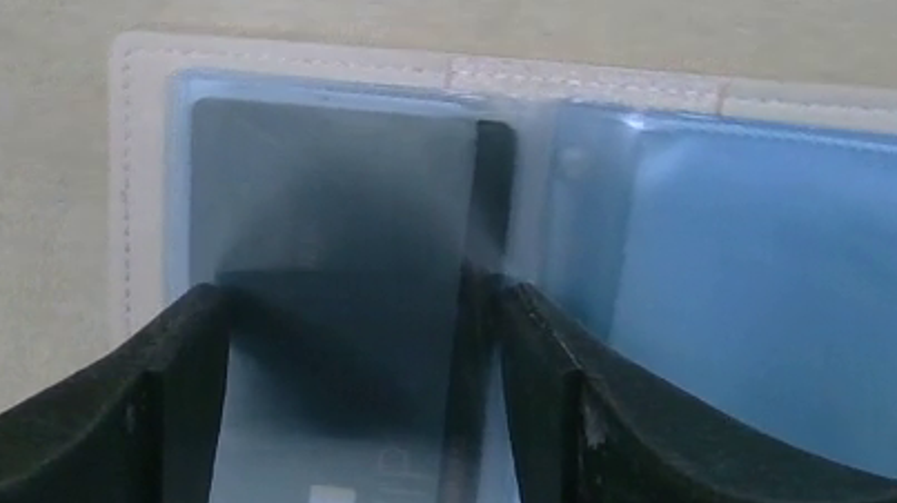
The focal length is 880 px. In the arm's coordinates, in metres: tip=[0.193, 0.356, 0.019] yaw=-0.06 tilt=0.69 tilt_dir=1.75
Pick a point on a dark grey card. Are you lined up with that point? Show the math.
Dark grey card: pixel (334, 190)
Going straight down, the gripper lands at: (365, 302)
Offset right in the image ≈ -0.005 m
Offset up in the image ≈ 0.019 m
Image right, in the arm's axes = (cos(yaw), sin(yaw)) = (cos(-0.06), sin(-0.06)) = (0.998, -0.060)
Image up, in the arm's axes = (-sin(yaw), cos(yaw)) = (0.060, 0.998)
Move = offset right × image right + offset up × image up = -0.005 × (0.998, -0.060) + 0.019 × (0.060, 0.998) = (-0.004, 0.019) m
New position = tip + move = (0.193, 0.356) + (-0.004, 0.019) = (0.189, 0.375) m
Distance to move = √((-0.004)² + 0.019²) = 0.019 m
Lined up (within 0.02 m)? 0.019 < 0.02, so yes
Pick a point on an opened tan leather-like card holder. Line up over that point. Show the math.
Opened tan leather-like card holder: pixel (802, 257)
Going straight down, the gripper lands at: (365, 302)
Offset right in the image ≈ 0.069 m
Offset up in the image ≈ 0.011 m
Image right, in the arm's axes = (cos(yaw), sin(yaw)) = (cos(-0.06), sin(-0.06)) = (0.998, -0.060)
Image up, in the arm's axes = (-sin(yaw), cos(yaw)) = (0.060, 0.998)
Move = offset right × image right + offset up × image up = 0.069 × (0.998, -0.060) + 0.011 × (0.060, 0.998) = (0.070, 0.007) m
New position = tip + move = (0.193, 0.356) + (0.070, 0.007) = (0.263, 0.363) m
Distance to move = √(0.070² + 0.007²) = 0.070 m
Lined up to begin with (within 0.02 m)? 0.070 ≥ 0.02, so no
